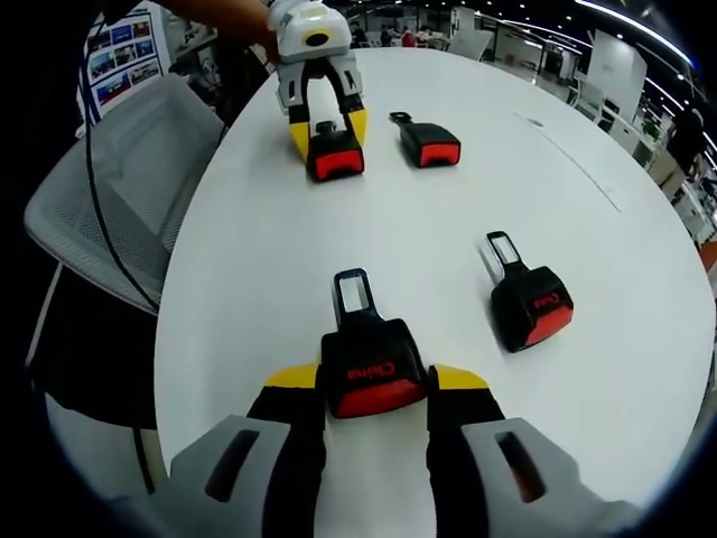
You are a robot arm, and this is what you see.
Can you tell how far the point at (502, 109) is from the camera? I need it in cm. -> approximately 36.4 centimetres
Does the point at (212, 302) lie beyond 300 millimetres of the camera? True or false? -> false
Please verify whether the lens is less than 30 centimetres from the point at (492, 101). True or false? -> false
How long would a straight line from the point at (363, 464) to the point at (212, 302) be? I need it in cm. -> approximately 15.6 centimetres
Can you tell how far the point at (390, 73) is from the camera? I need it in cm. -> approximately 53.0 centimetres
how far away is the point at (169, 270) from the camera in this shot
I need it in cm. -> approximately 17.7 centimetres
